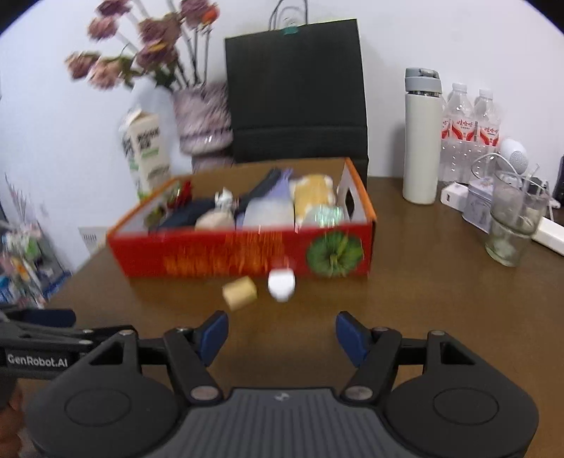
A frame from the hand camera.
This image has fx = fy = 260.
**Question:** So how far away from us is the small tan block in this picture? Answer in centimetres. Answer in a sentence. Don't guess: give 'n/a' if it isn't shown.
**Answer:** The distance from the camera to the small tan block is 26.5 cm.

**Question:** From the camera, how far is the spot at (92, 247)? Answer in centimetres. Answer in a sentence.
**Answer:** In camera coordinates, the spot at (92, 247) has a depth of 102.4 cm.

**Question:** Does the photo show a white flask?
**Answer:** Yep.

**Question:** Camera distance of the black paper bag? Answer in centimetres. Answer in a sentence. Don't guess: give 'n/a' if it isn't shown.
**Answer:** The black paper bag lies at roughly 39.3 cm from the camera.

